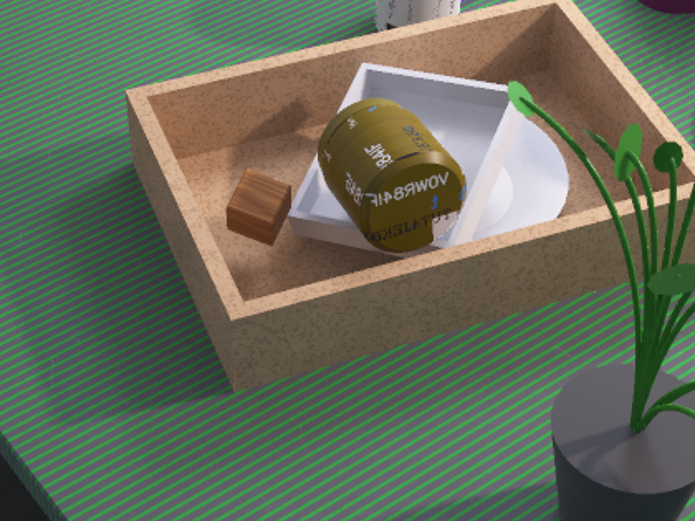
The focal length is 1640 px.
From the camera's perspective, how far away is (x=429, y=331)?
1.194 metres

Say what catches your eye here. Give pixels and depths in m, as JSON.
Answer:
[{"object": "block", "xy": [258, 207], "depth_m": 1.196}, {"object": "jar", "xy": [391, 176], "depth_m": 1.134}]

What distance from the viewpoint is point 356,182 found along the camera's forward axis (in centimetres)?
115.0

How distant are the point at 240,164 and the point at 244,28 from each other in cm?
18.3

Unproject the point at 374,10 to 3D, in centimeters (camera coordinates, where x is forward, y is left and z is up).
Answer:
(147.6, -2.5, 22.5)

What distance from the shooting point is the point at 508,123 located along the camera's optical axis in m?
1.241

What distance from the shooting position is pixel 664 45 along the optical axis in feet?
4.750

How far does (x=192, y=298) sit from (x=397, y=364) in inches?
6.46

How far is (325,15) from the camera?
57.87 inches

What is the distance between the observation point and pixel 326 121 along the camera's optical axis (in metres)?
1.359

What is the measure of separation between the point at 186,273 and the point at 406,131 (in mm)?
200

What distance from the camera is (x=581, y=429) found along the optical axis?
1.022 meters

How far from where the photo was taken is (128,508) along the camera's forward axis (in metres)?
1.086

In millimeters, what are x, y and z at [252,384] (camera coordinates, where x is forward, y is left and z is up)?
(1160, 67, -88)
